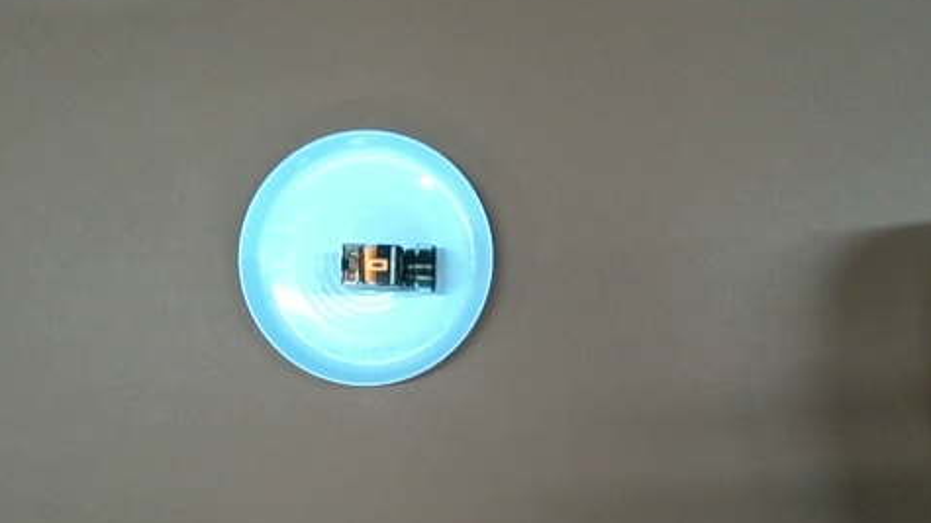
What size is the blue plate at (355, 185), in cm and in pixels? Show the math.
Physical size ~ 18.4 cm
Opposite edges: (366, 132), (366, 384)
Size in the image = 384 - 132 = 252 px
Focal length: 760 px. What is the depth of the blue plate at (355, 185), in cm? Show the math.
Distance from the camera = focal length * physical size / size in the image = 760 * 18.4 / 252 = 55.5 cm
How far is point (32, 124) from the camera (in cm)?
56.7
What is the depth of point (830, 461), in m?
0.571
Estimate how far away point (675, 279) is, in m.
0.569
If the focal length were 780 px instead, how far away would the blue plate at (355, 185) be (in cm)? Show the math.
Distance from the camera = focal length * physical size / size in the image = 780 * 18.4 / 252 = 57.0 cm
